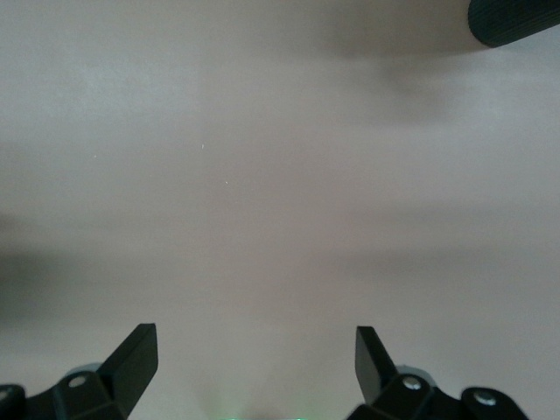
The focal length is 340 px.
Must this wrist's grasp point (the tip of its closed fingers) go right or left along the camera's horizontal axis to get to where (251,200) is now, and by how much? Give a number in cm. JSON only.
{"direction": "left", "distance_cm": 3.9}

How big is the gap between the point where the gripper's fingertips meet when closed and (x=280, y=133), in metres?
0.41

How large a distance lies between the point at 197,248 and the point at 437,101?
45.3 centimetres

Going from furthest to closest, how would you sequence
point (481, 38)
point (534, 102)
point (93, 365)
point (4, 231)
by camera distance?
point (93, 365)
point (4, 231)
point (534, 102)
point (481, 38)

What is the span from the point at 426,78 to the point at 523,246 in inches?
13.18

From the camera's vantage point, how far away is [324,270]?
23.01 inches

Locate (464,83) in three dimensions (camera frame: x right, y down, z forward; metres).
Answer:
(0.279, -0.196, 0.515)

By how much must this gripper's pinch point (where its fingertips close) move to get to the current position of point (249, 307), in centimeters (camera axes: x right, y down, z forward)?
(-4.7, 11.1, 43.6)

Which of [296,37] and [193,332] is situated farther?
[193,332]

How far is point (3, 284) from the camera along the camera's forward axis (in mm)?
584

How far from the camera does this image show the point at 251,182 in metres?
0.55

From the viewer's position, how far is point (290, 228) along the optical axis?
567mm

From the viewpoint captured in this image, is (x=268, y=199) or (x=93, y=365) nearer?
(x=268, y=199)

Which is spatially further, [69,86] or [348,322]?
[348,322]

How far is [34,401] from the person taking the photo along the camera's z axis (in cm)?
10.5

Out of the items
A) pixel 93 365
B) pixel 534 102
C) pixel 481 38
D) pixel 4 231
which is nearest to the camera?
pixel 481 38

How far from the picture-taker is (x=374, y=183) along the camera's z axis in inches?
21.66

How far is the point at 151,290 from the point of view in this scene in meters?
0.59

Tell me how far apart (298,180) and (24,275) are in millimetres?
501

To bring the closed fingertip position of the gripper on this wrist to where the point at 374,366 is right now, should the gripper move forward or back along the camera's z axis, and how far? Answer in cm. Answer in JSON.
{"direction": "back", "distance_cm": 4.7}

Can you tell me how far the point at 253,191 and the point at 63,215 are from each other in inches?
12.54

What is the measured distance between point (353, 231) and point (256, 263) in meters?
0.17

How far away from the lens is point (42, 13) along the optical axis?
487mm

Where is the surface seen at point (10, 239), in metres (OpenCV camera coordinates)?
(-0.459, 0.047, 0.565)

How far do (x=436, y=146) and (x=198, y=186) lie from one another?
38.7 centimetres

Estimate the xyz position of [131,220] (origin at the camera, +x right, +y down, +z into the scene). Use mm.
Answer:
(-250, 14, 560)

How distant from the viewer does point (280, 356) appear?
624 millimetres
